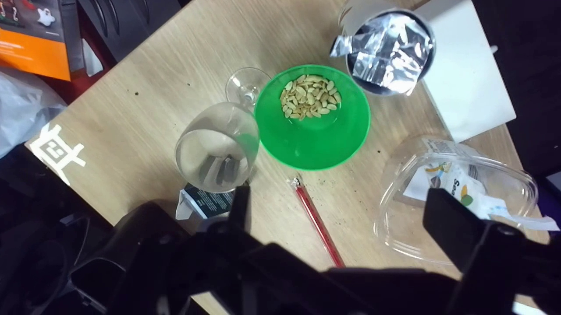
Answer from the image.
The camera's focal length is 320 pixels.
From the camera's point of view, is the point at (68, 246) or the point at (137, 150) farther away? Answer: the point at (68, 246)
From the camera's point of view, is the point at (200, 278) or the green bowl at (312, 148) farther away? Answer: the green bowl at (312, 148)
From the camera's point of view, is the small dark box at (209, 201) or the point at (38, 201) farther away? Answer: the point at (38, 201)
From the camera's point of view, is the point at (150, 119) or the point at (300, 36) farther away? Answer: the point at (150, 119)
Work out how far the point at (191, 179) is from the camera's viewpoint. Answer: 33.7 cm
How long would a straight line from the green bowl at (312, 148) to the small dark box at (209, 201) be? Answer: 19.1 cm
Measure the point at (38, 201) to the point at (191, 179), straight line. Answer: 126.5 cm
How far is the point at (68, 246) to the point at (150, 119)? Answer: 100.8 cm
